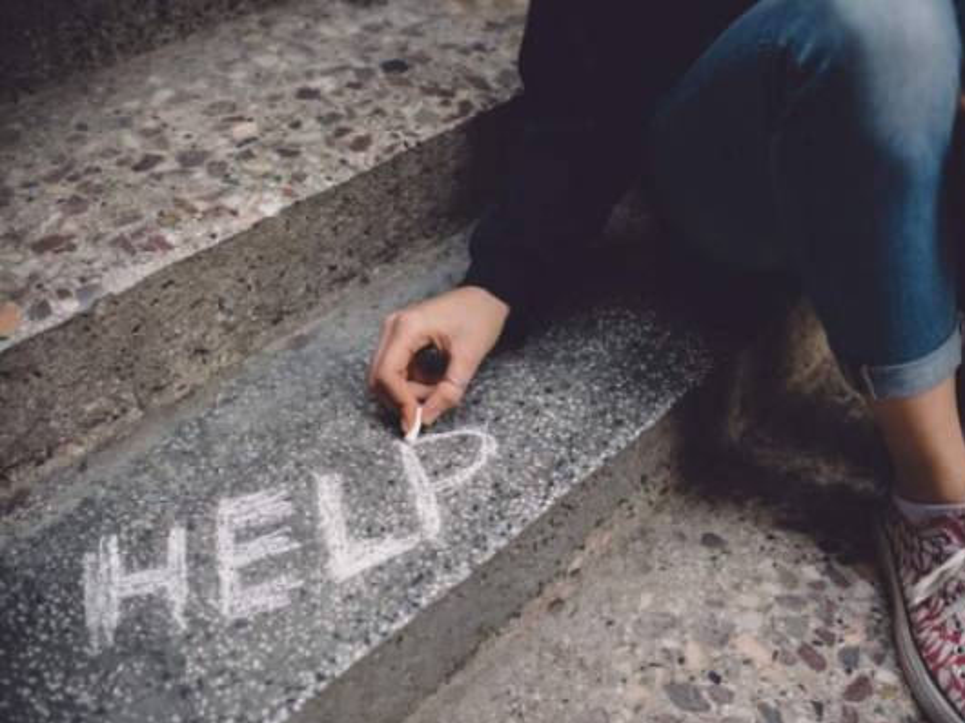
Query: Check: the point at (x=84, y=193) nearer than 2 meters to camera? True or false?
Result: True.
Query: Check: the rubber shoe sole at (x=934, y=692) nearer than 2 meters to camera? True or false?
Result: True.
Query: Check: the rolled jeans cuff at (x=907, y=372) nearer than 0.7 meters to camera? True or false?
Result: False.
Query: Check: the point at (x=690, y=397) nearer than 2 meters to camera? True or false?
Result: True.
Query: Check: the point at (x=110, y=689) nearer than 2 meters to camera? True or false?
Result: True.
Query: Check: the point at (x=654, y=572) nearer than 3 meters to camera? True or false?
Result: True.
